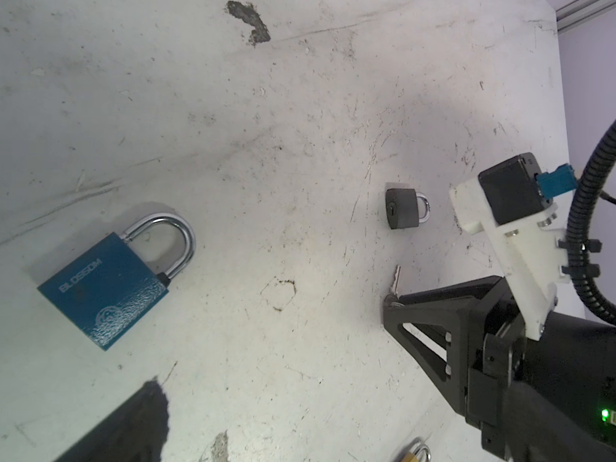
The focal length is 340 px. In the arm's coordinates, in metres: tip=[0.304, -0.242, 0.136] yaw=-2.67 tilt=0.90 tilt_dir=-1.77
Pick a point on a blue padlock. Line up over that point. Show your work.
Blue padlock: at (104, 290)
Where the gripper would land: (201, 348)
Gap right in the picture ≈ -0.048 m
Gap up in the picture ≈ 0.030 m
Picture right, in the arm's axes = (cos(yaw), sin(yaw)) = (cos(-2.67), sin(-2.67)) = (-0.891, -0.454)
Picture up, in the arm's axes = (-sin(yaw), cos(yaw)) = (0.454, -0.891)
Move = gap right × picture right + gap up × picture up = -0.048 × (-0.891, -0.454) + 0.030 × (0.454, -0.891) = (0.056, -0.005) m
Target = tip + move = (0.304, -0.242) + (0.056, -0.005) = (0.360, -0.247) m
Length of the move = √(0.056² + (-0.005)²) = 0.056 m
Lined up already (within 0.02 m)? 0.056 ≥ 0.02, so no
